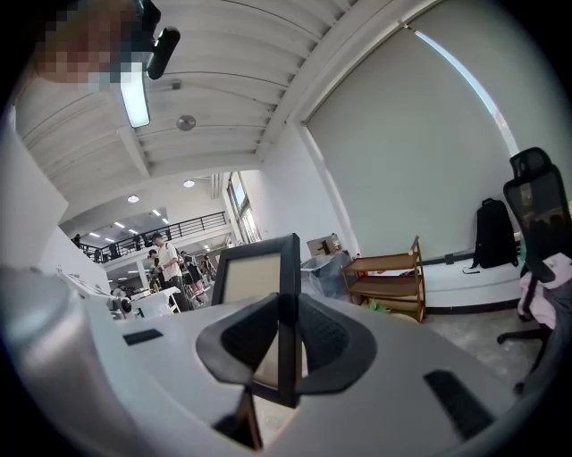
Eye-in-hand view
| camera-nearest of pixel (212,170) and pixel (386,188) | pixel (386,188) |
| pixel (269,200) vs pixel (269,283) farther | pixel (269,200) |
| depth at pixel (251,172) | 3.131 m |
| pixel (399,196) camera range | 1.047 m |
